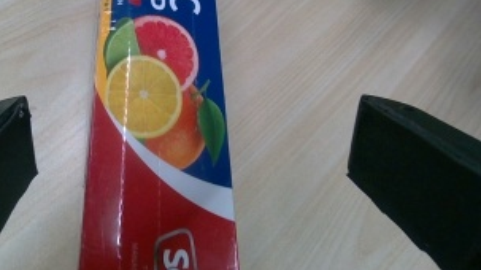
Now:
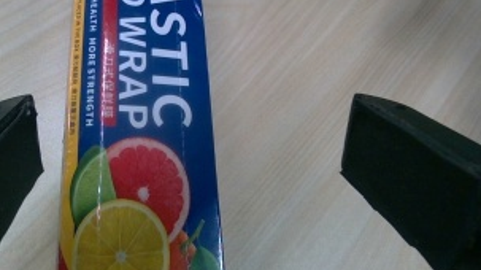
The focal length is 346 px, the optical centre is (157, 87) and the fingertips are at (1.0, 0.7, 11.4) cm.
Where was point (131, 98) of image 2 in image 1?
out of view
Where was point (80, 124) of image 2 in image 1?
[112, 3]
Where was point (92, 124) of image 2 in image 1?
[122, 3]
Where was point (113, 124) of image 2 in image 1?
[138, 4]
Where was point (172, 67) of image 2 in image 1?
out of view
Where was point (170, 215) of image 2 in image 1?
[183, 72]
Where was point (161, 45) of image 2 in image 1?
out of view
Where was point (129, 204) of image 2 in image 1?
[150, 59]
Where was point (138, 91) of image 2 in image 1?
out of view
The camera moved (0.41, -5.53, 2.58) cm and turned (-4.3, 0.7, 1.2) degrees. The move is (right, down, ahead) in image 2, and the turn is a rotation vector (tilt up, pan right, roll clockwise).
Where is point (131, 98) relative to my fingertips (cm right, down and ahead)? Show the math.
In image 1: out of view, so can't triangulate
Depth ≈ 11.5 cm
Right of the camera = (x − centre x) × depth / focal length = (131 − 157) × 11.5 / 346 = -0.9 cm
Down from the camera = (y − centre y) × depth / focal length = (98 − 87) × 11.5 / 346 = 0.4 cm
From the fingertips = (right, down, depth) − fingertips = (-0.9, 0.4, 11.5) − (1.0, 0.7, 11.4) = (-1.9, -0.3, 0.1) cm
Is that point where the fingertips would close? yes
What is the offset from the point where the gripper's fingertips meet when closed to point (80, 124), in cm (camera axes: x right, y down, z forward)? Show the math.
In image 1: (112, 3)
Lens distortion: small
With the camera's turn undone = (112, 3) rotated by (4.3, -0.7, -1.2) degrees = (105, -24)
Shift in y = -24 − 124 = -148 px
Pixels from centre = -24 − 87 = -111 px
Depth = (focal length × move down − pixels from centre × move ahead) / shift = (346 × (-5.53) − (-111) × 2.58) / (-148) = (-1913.38 − (-286.38)) / (-148) = -1627 / (-148) = 11.0 cm
Right of the camera = (x − centre x) × depth / focal length = (80 − 157) × 11.0 / 346 = -2.4 cm
Down from the camera = (y − centre y) × depth / focal length = (124 − 87) × 11.0 / 346 = 1.2 cm
From the fingertips = (right, down, depth) − fingertips = (-2.4, 1.2, 11.0) − (1.0, 0.7, 11.4) = (-3.4, 0.5, -0.4) cm
Is that point where the fingertips would close? maybe
